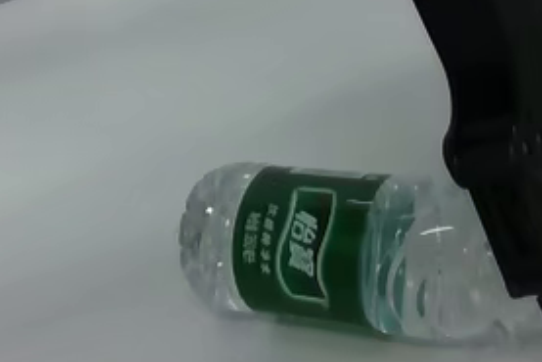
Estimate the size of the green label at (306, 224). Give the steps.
Real size ≈ 5.4 cm
Edge pixels: (296, 314), (313, 172)
Size in pixels = √((313 − 296)² + (314 − 172)²) = 143 px
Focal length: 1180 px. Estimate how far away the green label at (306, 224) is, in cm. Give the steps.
Depth = focal length × real size ÷ size in pixels = 1180 × 5.4 ÷ 143 = 44.6 cm
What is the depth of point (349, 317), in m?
0.438
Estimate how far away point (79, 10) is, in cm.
82.5
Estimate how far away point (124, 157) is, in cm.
62.9
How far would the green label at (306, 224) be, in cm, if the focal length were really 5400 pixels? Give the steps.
Depth = focal length × real size ÷ size in pixels = 5400 × 5.4 ÷ 143 = 203.9 cm
